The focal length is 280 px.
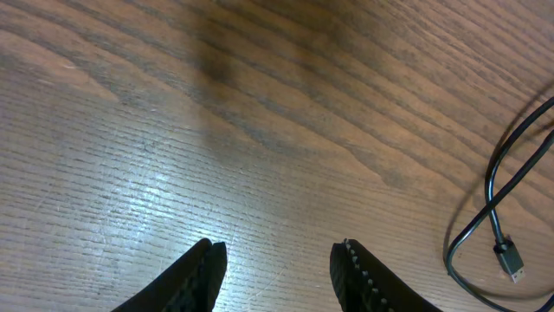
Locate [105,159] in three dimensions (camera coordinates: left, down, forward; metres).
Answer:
(0.091, 0.002, 0.147)

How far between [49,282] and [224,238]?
99 millimetres

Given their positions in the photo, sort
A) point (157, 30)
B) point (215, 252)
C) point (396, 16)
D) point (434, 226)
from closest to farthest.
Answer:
1. point (215, 252)
2. point (157, 30)
3. point (396, 16)
4. point (434, 226)

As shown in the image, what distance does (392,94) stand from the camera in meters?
0.17

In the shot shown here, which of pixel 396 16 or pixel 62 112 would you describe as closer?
pixel 62 112

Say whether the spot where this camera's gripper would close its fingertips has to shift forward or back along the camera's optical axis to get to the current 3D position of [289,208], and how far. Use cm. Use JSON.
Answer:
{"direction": "forward", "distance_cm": 8.2}

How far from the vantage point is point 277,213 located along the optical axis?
176 mm

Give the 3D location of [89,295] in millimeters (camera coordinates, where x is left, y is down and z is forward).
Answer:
(111, 82, 164)

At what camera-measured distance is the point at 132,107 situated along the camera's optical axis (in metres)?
0.14

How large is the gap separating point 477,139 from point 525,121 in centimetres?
4.0

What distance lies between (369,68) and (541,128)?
0.15 meters

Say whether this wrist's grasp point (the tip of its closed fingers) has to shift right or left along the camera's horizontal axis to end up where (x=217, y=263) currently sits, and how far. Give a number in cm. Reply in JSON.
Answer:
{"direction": "left", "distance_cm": 2.1}

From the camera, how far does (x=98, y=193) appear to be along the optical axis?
15.0cm

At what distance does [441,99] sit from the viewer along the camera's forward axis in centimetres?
18.1

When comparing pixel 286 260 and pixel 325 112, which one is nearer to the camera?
pixel 325 112

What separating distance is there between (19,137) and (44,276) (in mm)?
78

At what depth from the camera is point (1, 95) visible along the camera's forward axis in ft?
0.43

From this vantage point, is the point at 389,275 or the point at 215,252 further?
the point at 215,252

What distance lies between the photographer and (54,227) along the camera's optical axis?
150 millimetres

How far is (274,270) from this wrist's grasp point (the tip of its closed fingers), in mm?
100

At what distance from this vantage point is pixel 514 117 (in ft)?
0.65

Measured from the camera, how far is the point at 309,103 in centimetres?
16.3

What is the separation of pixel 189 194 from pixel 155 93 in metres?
0.06

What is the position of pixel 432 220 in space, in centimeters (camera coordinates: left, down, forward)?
(-11.2, 4.7, 20.5)

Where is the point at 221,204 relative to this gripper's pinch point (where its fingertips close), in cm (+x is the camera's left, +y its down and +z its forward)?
(3.3, -0.5, 7.1)

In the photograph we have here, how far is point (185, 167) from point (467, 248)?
0.722 ft

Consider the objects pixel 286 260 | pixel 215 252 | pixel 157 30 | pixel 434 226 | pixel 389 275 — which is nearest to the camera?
pixel 389 275
